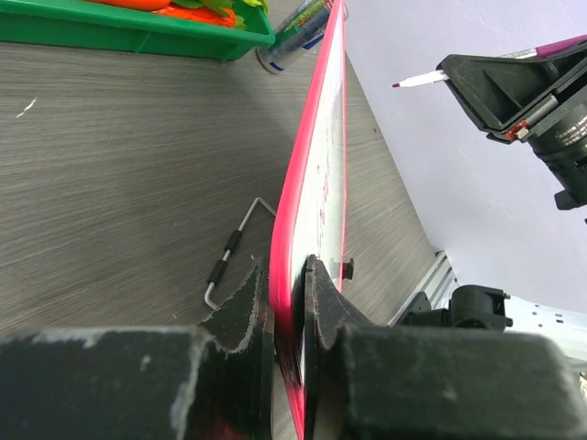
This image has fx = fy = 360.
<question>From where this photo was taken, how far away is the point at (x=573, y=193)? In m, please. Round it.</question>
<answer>approx. 0.36 m</answer>
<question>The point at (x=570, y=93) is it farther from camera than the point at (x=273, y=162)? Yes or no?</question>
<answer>no</answer>
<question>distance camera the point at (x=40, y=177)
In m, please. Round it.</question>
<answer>approx. 0.27 m</answer>
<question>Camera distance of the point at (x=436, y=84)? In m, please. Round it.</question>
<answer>approx. 0.75 m</answer>
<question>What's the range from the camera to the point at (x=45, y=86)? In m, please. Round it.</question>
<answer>approx. 0.29 m</answer>
